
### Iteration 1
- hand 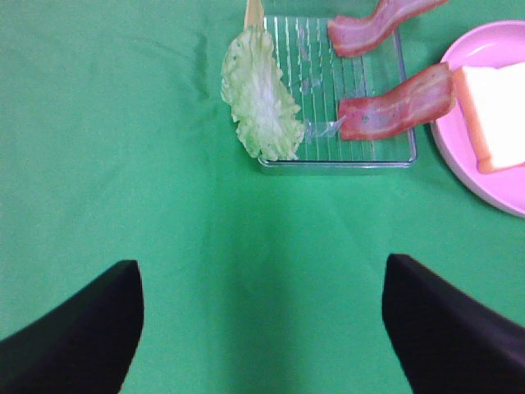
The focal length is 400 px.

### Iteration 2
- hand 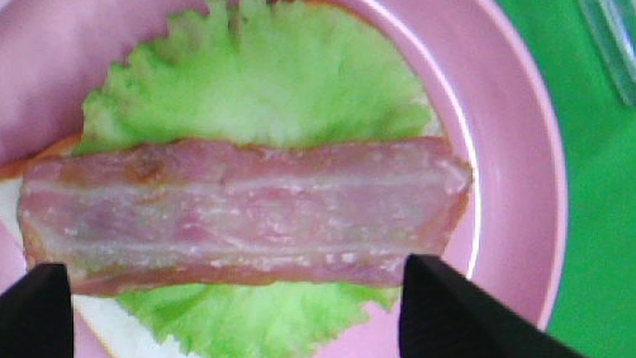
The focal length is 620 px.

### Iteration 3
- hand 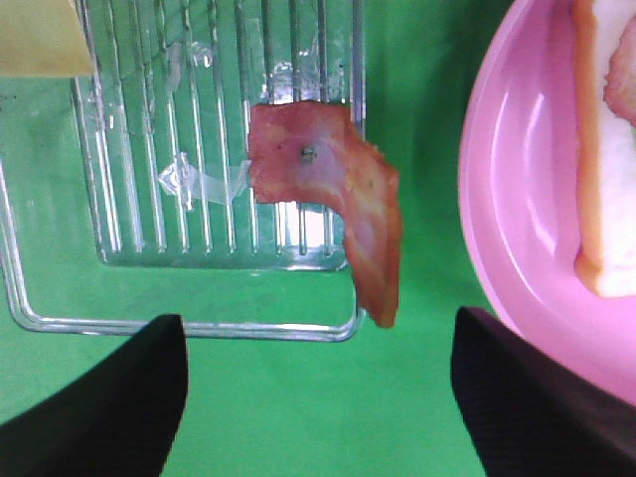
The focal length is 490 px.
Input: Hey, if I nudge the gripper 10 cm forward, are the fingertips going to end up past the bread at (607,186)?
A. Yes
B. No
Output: A
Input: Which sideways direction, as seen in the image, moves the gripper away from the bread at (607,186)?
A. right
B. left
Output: B
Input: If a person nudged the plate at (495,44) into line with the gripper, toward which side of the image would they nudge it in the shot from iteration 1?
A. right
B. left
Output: B
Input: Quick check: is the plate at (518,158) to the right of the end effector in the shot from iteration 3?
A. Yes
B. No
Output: A
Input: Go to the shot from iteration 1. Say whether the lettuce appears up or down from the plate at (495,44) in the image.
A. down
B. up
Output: A
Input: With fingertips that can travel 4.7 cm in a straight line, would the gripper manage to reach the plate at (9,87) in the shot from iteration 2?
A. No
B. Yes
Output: A
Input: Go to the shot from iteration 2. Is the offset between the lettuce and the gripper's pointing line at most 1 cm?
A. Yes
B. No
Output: B
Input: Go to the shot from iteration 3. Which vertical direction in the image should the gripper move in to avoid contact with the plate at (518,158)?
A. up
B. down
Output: B
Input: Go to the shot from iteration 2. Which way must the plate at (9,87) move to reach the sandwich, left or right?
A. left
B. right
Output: B
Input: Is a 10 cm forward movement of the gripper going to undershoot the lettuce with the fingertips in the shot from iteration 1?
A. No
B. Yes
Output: B
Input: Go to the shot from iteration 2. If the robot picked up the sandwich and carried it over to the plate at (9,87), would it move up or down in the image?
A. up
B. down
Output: A
